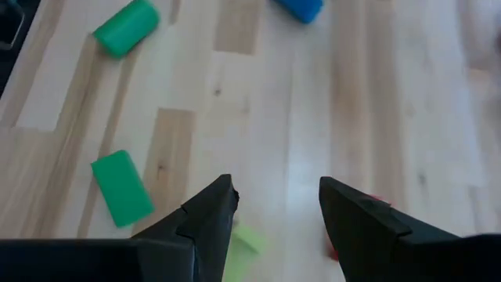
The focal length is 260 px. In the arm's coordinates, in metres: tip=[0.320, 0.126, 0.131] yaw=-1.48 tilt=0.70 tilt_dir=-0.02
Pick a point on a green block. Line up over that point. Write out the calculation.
Green block: pixel (126, 195)
Going straight down, the gripper lands at: (251, 211)
Offset right in the picture ≈ -0.107 m
Offset up in the picture ≈ 0.010 m
Picture right, in the arm's axes = (cos(yaw), sin(yaw)) = (cos(-1.48), sin(-1.48)) = (0.091, -0.996)
Picture up, in the arm's axes = (-sin(yaw), cos(yaw)) = (0.996, 0.091)
Move = offset right × picture right + offset up × picture up = -0.107 × (0.091, -0.996) + 0.010 × (0.996, 0.091) = (0.000, 0.107) m
New position = tip + move = (0.320, 0.126) + (0.000, 0.107) = (0.320, 0.233) m
Distance to move = √(0.000² + 0.107²) = 0.107 m
Lined up already (within 0.02 m)? 0.107 ≥ 0.02, so no
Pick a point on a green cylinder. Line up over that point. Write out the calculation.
Green cylinder: pixel (133, 23)
Going straight down, the gripper lands at: (251, 211)
Offset right in the picture ≈ -0.120 m
Offset up in the picture ≈ 0.172 m
Picture right, in the arm's axes = (cos(yaw), sin(yaw)) = (cos(-1.48), sin(-1.48)) = (0.091, -0.996)
Picture up, in the arm's axes = (-sin(yaw), cos(yaw)) = (0.996, 0.091)
Move = offset right × picture right + offset up × picture up = -0.120 × (0.091, -0.996) + 0.172 × (0.996, 0.091) = (0.160, 0.135) m
New position = tip + move = (0.320, 0.126) + (0.160, 0.135) = (0.480, 0.261) m
Distance to move = √(0.160² + 0.135²) = 0.209 m
Lined up already (within 0.02 m)? 0.209 ≥ 0.02, so no
